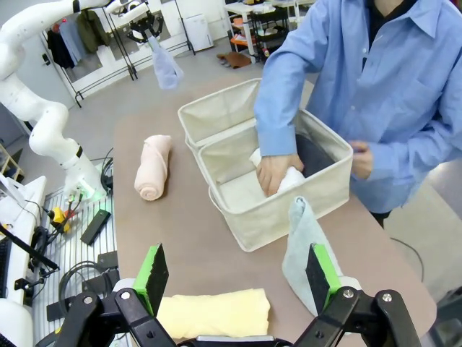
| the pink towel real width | 8 centimeters |
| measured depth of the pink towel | 68 centimeters |
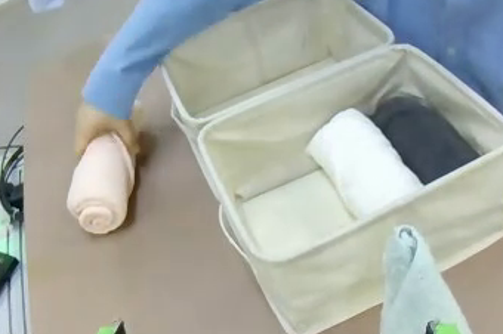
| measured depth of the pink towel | 67 centimeters |
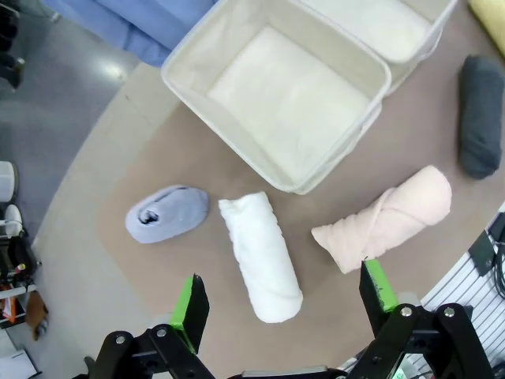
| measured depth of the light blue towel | 53 centimeters |
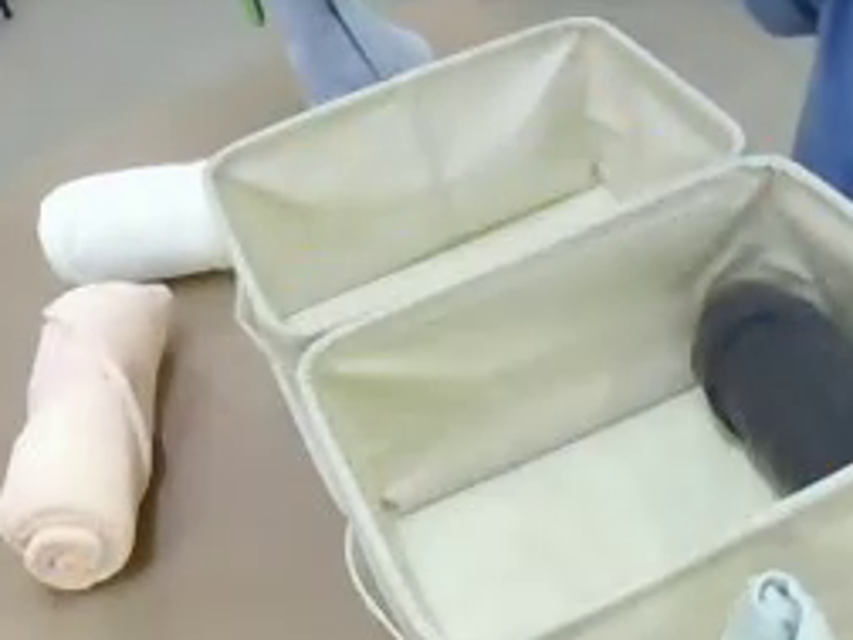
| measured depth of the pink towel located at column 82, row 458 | 68 centimeters |
